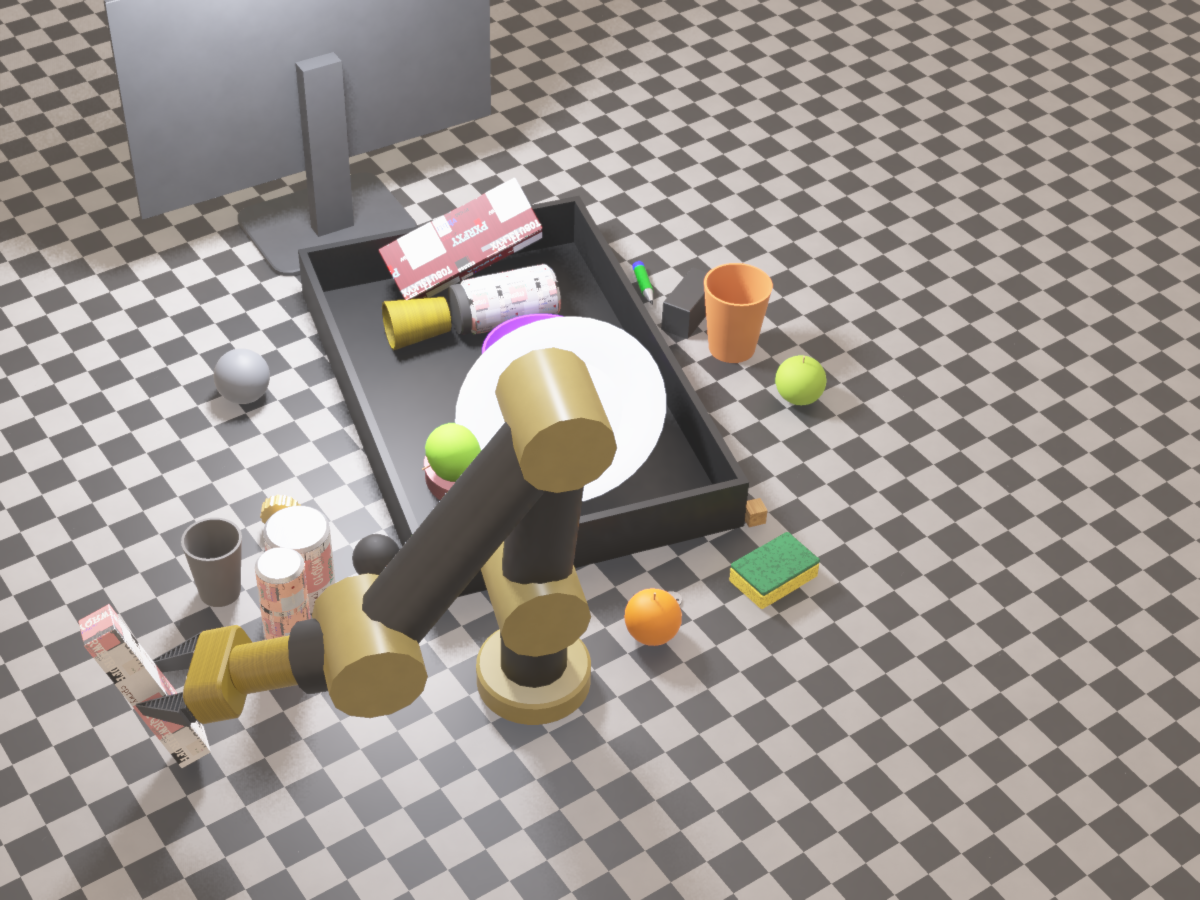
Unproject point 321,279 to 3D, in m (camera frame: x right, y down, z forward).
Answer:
(-0.378, -0.231, 2.574)

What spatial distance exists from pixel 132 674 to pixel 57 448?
0.546 meters

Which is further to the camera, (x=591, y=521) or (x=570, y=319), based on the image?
(x=570, y=319)

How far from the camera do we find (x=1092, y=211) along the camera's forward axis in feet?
9.123

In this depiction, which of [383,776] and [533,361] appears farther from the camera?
[383,776]

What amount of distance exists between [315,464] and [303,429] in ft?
0.219

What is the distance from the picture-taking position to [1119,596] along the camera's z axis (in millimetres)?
2229

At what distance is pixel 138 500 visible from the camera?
2.296m

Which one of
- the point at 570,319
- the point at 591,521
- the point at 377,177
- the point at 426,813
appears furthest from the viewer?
the point at 377,177

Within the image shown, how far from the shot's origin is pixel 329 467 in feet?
7.699

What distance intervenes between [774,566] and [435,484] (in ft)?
1.385

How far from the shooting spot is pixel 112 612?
6.219ft

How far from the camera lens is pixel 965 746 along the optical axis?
2.062 meters

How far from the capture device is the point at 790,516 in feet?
7.573

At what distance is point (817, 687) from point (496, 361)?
58.9 cm

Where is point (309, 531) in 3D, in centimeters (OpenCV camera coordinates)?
(-32.4, 9.1, 211.5)

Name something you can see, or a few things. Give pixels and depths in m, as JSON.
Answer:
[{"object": "block", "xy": [685, 305], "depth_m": 2.518}, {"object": "ball", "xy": [373, 554], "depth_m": 2.172}]

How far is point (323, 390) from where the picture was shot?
2.449m
